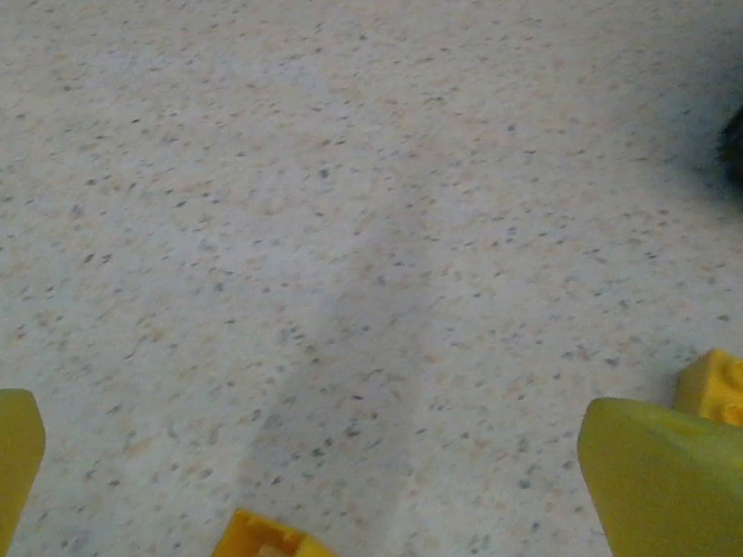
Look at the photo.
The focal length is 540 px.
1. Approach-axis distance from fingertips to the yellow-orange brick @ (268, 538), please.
18 millimetres or so.
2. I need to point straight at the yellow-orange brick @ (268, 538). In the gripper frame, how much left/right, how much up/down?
Move the gripper 10 millimetres left and 60 millimetres down.
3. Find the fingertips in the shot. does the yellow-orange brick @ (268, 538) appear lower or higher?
In the shot, the yellow-orange brick @ (268, 538) appears lower than the fingertips.
